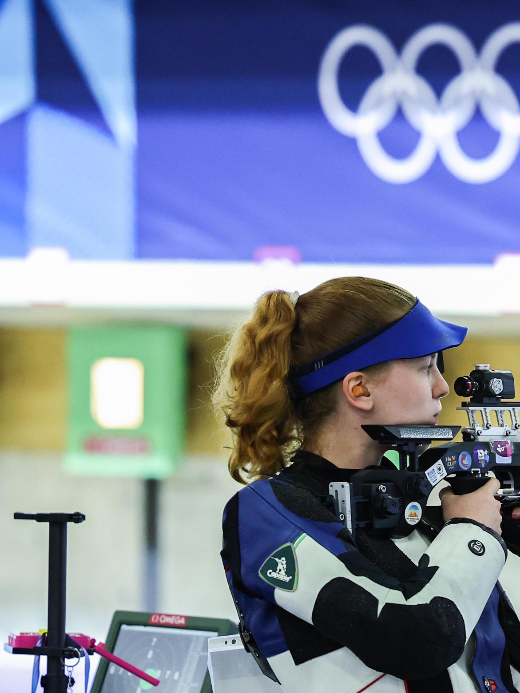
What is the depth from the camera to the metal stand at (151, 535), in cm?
2022.5
